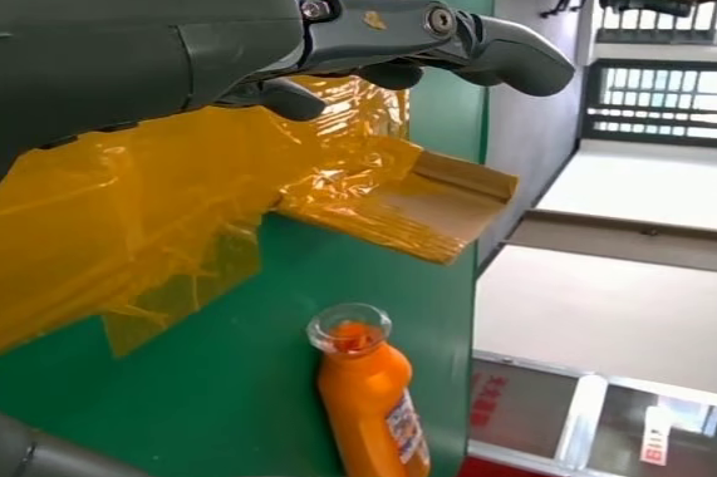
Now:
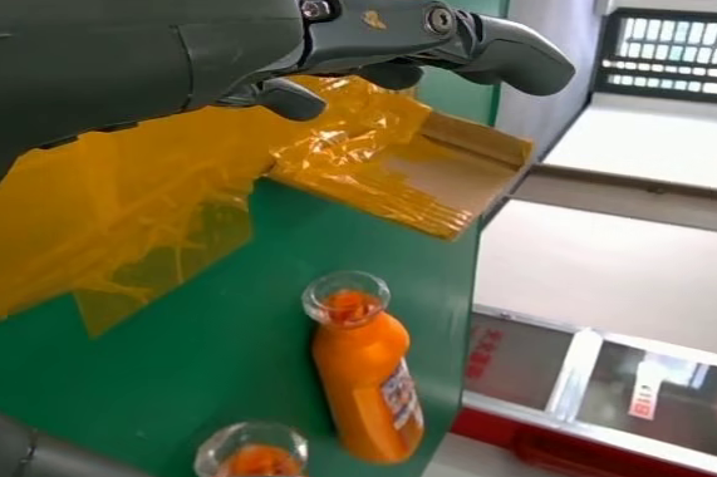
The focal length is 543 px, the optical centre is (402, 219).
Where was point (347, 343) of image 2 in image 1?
[351, 373]
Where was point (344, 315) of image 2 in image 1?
[348, 344]
